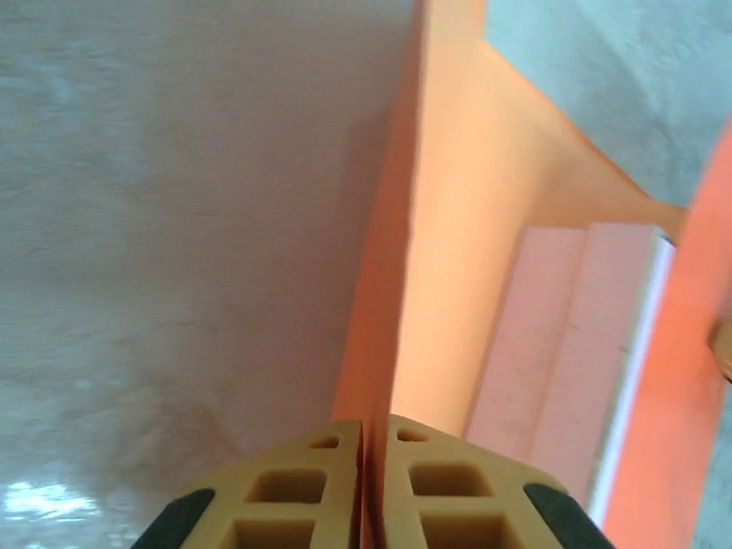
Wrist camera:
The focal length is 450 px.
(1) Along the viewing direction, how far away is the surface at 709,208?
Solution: approx. 21.1 centimeters
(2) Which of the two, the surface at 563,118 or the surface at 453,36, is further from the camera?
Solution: the surface at 563,118
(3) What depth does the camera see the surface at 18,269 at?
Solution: approx. 11.8 centimeters
